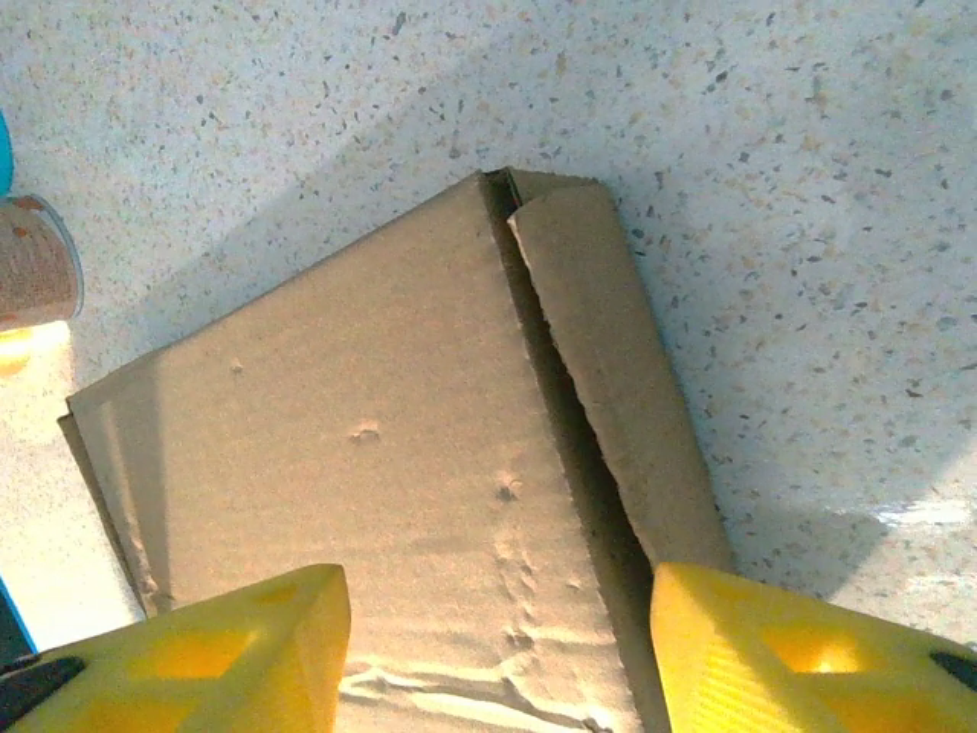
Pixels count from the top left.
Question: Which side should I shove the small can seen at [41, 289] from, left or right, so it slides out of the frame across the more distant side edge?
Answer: Left

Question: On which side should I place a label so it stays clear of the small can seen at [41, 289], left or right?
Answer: Right

